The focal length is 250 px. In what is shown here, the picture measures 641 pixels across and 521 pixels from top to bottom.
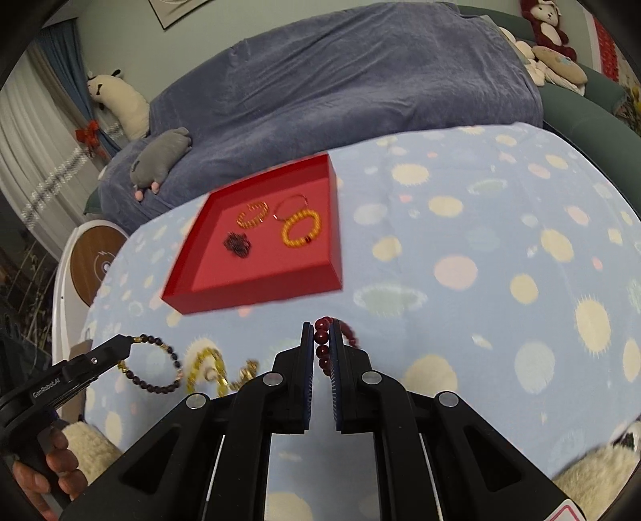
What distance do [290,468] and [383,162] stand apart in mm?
446

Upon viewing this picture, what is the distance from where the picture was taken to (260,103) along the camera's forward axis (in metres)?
1.034

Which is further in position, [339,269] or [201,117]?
[201,117]

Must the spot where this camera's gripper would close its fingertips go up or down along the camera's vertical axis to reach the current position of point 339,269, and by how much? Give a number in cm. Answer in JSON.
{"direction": "up", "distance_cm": 3.7}

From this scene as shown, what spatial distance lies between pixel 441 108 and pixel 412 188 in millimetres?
681

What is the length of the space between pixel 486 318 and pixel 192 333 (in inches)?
13.49

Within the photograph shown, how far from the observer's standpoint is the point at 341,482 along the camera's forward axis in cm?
14.6

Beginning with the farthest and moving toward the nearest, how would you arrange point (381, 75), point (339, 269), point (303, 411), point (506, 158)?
point (381, 75) > point (506, 158) > point (339, 269) > point (303, 411)

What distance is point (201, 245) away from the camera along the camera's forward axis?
15.23 inches

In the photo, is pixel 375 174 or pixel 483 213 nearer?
pixel 483 213

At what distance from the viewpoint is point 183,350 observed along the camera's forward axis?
280 mm

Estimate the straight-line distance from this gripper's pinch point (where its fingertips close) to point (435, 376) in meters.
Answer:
0.118

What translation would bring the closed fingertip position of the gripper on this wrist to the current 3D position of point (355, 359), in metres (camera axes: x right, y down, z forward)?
(0.011, -0.004, -0.044)

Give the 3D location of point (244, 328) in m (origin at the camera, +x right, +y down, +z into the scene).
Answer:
(-0.089, 0.068, 0.272)

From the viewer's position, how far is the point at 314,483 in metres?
0.150

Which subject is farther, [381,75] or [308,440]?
[381,75]

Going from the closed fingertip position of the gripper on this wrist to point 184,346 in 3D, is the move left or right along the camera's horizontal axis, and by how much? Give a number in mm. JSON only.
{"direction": "left", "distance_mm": 185}

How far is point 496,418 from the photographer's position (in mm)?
136

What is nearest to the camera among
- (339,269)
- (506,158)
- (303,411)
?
(303,411)

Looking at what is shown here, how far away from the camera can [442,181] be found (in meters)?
0.320

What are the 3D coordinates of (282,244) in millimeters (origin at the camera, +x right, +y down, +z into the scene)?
(-54, -36, 339)

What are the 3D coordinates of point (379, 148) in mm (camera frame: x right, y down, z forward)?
(110, -234, 429)

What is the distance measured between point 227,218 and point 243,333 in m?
0.252

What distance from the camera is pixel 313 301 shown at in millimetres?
265

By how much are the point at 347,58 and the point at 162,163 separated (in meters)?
1.048

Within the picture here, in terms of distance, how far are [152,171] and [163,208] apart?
8.37 inches

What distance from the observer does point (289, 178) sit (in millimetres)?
410
